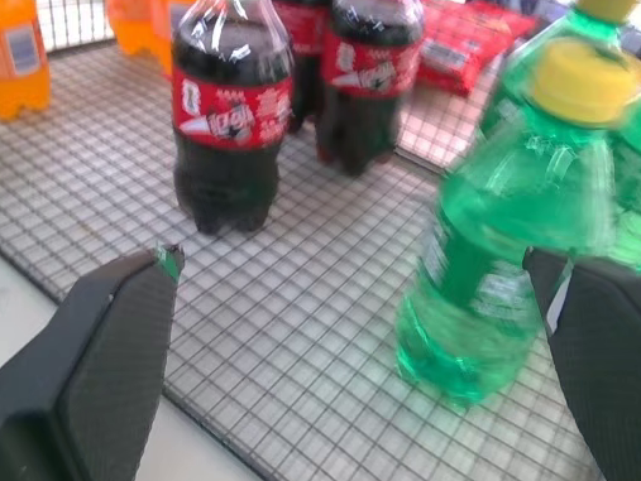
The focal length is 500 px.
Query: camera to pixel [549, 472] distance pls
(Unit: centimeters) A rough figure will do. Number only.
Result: 23
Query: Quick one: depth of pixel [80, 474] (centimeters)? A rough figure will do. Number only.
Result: 6
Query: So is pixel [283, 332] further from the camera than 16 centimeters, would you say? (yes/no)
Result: yes
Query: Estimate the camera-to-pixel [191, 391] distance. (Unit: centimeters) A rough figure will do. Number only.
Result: 23
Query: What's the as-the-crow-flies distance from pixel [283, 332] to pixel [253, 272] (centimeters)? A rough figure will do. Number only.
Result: 5
